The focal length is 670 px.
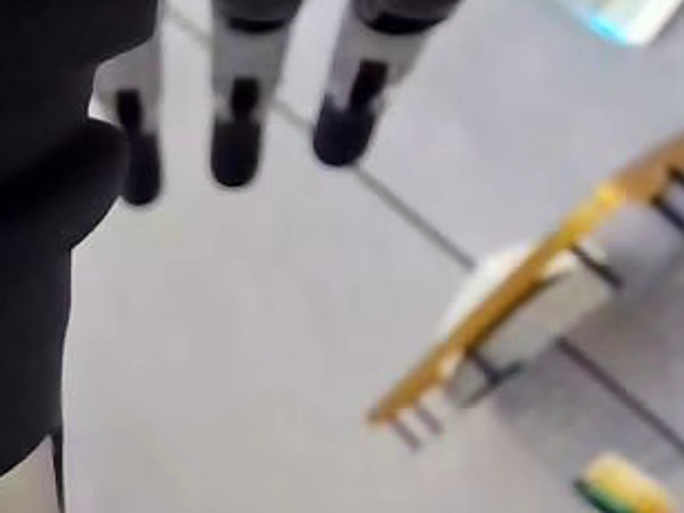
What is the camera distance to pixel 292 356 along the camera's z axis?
86.1 cm

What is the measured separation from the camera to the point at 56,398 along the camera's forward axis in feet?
0.29

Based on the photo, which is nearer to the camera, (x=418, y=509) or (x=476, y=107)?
(x=476, y=107)

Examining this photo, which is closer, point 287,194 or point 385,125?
point 385,125

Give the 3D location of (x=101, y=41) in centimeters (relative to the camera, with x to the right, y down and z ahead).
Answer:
(-2.2, -2.0, 5.9)

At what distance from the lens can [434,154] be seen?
613mm

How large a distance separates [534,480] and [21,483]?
26.32 inches

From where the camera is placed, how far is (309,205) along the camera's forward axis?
73.5 centimetres

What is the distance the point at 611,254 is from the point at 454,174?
134 mm

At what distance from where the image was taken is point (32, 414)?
80 millimetres

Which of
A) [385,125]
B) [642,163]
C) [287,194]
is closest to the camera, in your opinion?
[642,163]

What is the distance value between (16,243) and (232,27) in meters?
0.10

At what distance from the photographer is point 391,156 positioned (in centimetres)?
64.3

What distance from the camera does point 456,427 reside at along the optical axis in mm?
729

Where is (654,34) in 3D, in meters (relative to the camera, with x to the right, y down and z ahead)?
(0.188, -0.139, 0.476)

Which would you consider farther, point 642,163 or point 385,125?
point 385,125

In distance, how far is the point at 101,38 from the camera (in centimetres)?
5.9

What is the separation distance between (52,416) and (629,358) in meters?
0.56

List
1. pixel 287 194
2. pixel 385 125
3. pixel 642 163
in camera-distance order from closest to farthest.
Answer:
pixel 642 163 → pixel 385 125 → pixel 287 194

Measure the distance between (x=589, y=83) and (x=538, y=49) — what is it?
0.136 feet

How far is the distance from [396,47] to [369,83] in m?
0.02

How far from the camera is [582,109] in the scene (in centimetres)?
52.2

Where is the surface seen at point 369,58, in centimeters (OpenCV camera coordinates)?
(0.5, -4.4, 15.4)
